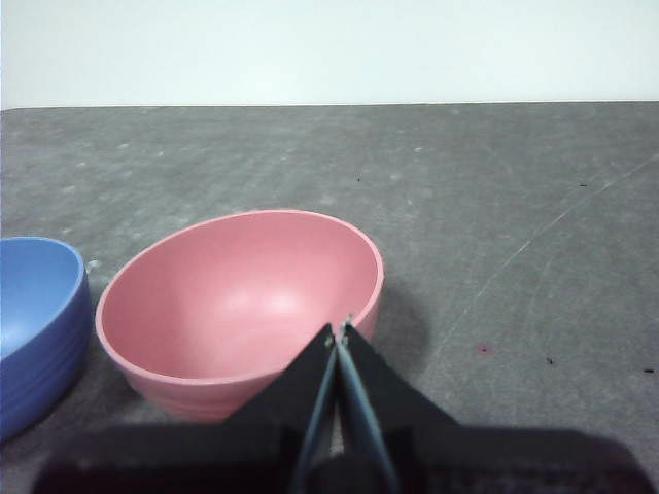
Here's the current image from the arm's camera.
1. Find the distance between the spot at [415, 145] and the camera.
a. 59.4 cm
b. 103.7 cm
a.
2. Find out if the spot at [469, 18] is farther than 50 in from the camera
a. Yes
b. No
b.
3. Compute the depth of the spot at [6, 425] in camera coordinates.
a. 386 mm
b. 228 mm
b.
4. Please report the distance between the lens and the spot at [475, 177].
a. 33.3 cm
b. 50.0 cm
b.
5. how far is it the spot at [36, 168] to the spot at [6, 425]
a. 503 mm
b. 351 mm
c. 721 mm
a.
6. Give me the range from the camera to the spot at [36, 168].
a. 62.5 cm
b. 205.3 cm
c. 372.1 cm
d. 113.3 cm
a.
